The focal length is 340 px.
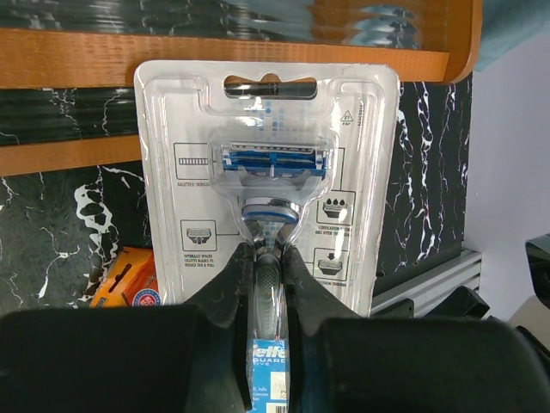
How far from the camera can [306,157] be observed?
129 millimetres

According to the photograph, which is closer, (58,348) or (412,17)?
(58,348)

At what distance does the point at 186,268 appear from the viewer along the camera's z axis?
0.518 feet

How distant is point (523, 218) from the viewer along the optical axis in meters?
0.563

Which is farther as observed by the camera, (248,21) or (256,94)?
(248,21)

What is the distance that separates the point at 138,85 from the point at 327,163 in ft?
0.259

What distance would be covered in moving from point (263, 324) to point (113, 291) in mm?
202

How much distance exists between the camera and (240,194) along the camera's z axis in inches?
5.37

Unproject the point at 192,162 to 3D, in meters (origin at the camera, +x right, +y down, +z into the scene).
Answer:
(-0.035, -0.020, 0.139)

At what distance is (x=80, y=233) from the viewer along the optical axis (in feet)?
0.919

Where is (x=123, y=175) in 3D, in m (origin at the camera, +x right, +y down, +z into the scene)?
(-0.133, -0.029, 0.290)

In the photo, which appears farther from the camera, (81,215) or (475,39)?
(81,215)

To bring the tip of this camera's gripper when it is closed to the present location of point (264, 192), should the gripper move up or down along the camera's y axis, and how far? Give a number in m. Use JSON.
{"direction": "up", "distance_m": 0.026}

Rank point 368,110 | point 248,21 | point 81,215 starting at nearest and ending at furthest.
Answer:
point 368,110
point 81,215
point 248,21

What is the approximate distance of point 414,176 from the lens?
0.499 m

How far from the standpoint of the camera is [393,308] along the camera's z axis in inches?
20.33

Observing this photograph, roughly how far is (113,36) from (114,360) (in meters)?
0.140

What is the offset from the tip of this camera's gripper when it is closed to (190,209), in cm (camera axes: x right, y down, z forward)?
(-3.6, -1.9, -0.3)

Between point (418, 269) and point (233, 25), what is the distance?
450mm

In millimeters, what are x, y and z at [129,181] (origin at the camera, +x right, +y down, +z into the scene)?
(-129, -24, 293)

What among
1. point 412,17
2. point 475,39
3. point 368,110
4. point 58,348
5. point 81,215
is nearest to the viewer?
point 58,348

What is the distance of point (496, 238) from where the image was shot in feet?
2.007

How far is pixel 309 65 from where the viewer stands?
0.122 meters

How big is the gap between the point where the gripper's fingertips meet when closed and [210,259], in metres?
0.030

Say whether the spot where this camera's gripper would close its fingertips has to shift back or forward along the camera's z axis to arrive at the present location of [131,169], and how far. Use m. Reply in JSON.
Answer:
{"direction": "forward", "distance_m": 0.144}

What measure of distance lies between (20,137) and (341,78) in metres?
0.249

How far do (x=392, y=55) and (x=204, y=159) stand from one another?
0.151 meters
